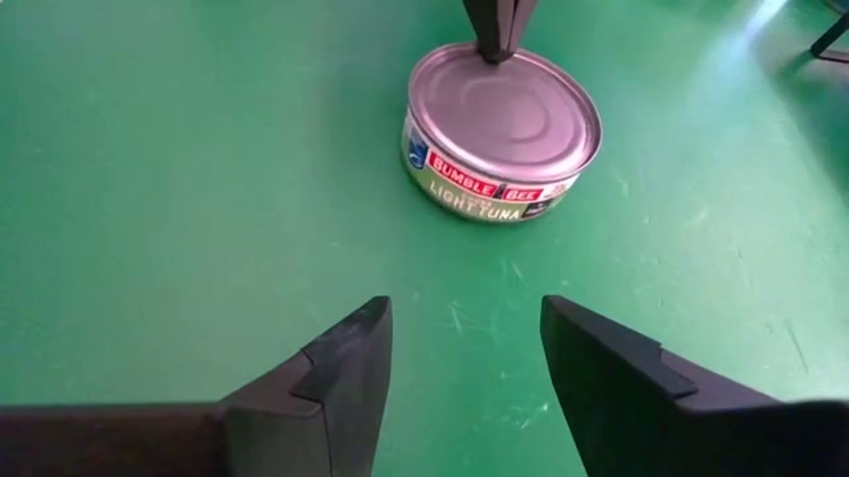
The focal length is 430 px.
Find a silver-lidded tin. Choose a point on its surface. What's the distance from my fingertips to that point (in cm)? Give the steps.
Where the fingertips would meet: at (472, 313), depth ≈ 10.9 cm
Silver-lidded tin: at (504, 118), depth ≈ 18.4 cm
Forward = object depth - fingertip depth = 18.4 - 10.9 = 7.5 cm
Right of the fingertips ≈ 2.1 cm
Down from the fingertips ≈ -7.0 cm
Distance = √(forward² + right² + down²) = √(7.5² + 2.1² + (-7.0)²) = 10.5 cm
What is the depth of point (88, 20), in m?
0.209
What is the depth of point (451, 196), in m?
0.183
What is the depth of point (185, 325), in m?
0.149
